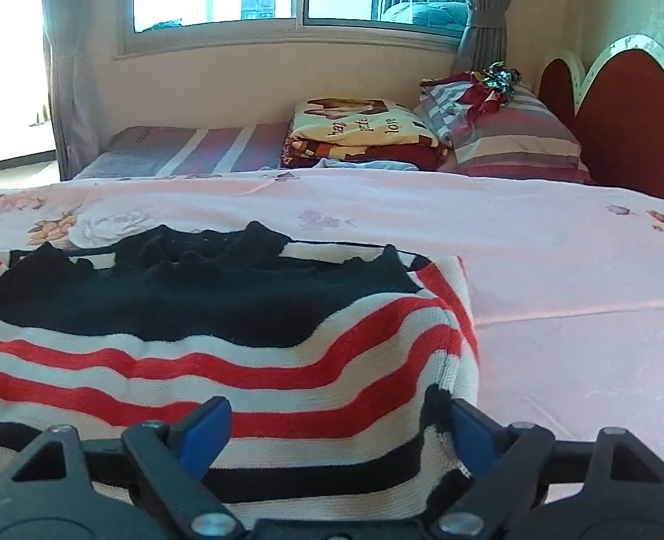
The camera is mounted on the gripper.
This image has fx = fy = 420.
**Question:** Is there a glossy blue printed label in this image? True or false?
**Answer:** false

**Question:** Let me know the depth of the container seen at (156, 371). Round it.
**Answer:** not visible

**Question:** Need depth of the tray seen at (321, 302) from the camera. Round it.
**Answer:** no tray in this image

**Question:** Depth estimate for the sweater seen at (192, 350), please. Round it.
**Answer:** 24 centimeters

